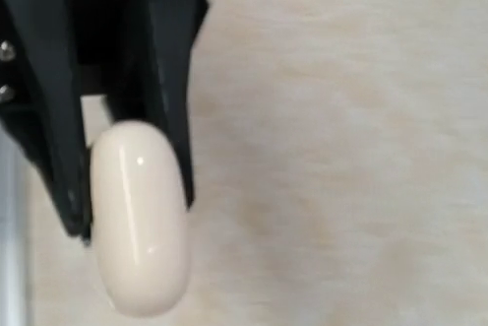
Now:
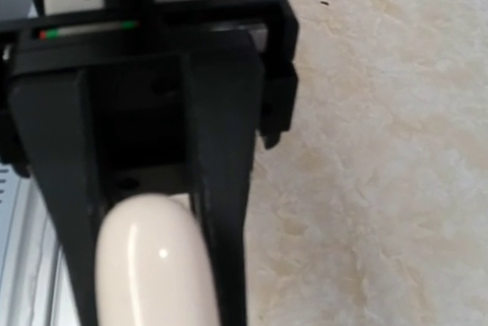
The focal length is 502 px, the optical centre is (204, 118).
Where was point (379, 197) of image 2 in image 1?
[271, 136]
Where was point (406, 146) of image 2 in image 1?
[295, 89]
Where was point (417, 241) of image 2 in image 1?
[309, 174]
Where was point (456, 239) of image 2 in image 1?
[346, 171]
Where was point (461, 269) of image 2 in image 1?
[353, 197]
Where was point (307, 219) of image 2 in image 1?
[203, 160]
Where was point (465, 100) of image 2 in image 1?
[351, 47]
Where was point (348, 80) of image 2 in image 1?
[238, 32]
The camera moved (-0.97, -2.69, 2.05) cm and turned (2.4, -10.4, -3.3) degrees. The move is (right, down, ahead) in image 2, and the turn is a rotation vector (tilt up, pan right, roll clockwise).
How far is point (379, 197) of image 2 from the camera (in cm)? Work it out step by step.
In image 1: (271, 136)
Lens distortion: too large to triangulate
Depth ≈ 41.8 cm
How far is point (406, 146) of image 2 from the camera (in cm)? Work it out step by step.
In image 1: (295, 89)
Lens distortion: too large to triangulate
Depth ≈ 45.4 cm
